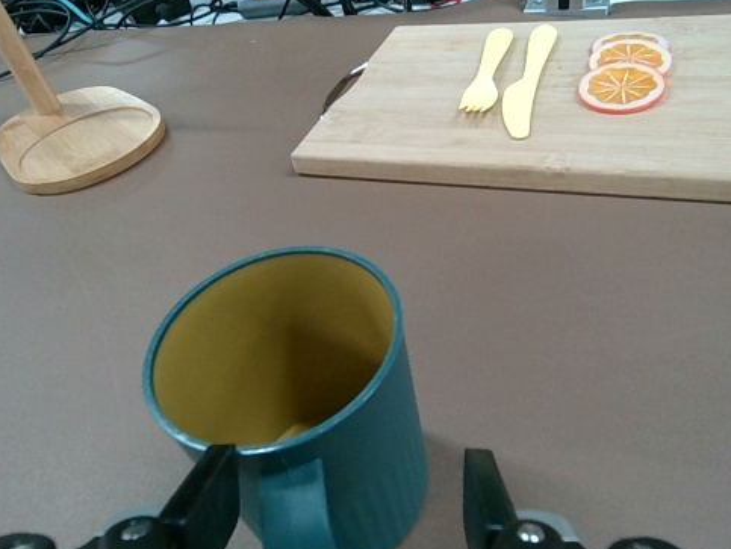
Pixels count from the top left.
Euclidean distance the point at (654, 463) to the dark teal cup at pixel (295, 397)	15 cm
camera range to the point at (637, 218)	33 cm
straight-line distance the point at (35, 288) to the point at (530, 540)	38 cm
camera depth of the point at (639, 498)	22 cm
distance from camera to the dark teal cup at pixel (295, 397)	26 cm
